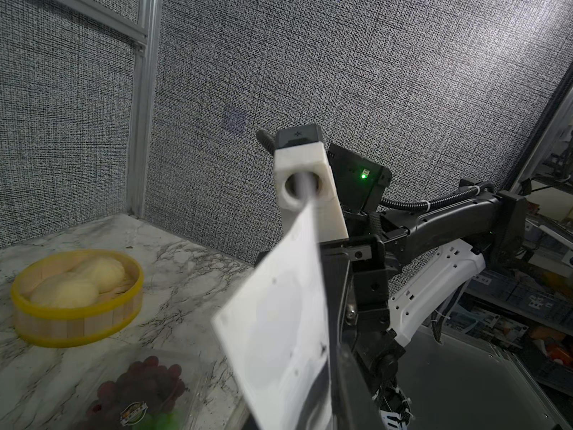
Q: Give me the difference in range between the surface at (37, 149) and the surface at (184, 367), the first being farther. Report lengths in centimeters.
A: My estimate is 18.8 centimetres.
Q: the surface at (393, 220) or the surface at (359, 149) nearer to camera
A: The surface at (393, 220) is in front.
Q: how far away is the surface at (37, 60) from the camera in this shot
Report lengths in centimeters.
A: Roughly 50.1 centimetres.
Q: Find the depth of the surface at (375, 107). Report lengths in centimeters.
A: It's about 58.9 centimetres away.
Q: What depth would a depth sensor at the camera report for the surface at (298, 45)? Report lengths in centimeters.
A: I'd estimate 59.8 centimetres.
